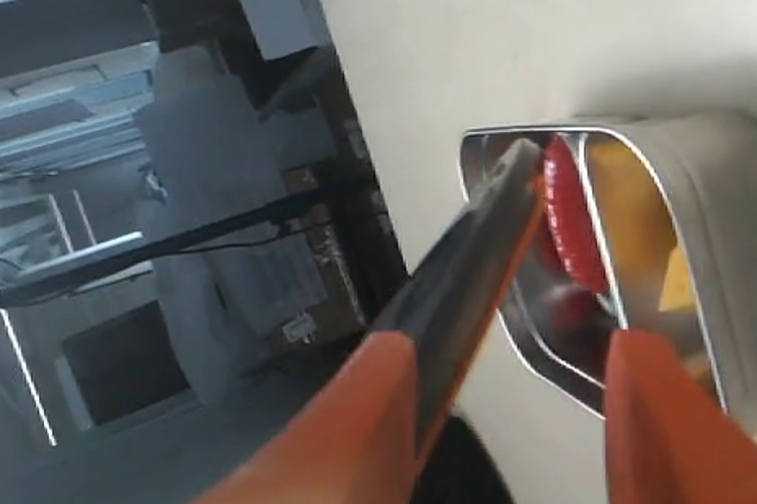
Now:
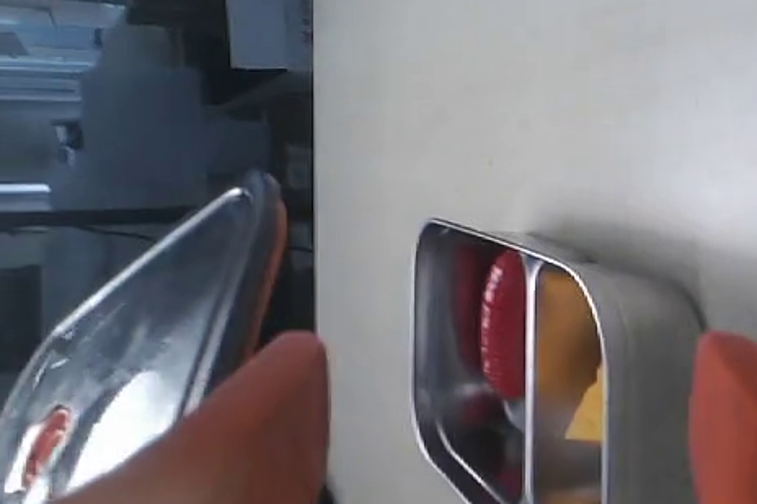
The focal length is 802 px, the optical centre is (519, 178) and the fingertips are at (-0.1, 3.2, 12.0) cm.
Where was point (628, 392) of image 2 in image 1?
[710, 239]
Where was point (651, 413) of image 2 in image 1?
[743, 255]
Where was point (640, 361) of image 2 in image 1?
[714, 203]
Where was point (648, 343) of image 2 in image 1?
[718, 182]
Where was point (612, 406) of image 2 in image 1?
[694, 260]
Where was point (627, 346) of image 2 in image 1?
[695, 192]
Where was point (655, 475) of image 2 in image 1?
out of view
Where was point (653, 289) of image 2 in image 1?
[712, 123]
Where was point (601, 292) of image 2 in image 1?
[653, 146]
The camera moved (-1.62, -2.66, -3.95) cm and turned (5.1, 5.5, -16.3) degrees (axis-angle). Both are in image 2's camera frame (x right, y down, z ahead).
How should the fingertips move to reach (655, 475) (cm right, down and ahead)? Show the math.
Same point in image 1: out of view, so can't triangulate
Depth by eye ≈ 34.1 cm
Right of the camera ≈ 5.7 cm
Down from the camera ≈ 12.5 cm
From the fingertips = (right, down, depth) - fingertips = (5.7, 12.5, 34.1) - (-0.1, 3.2, 12.0) = (5.8, 9.3, 22.1) cm
If I closed now, would that point be between the fingertips? no
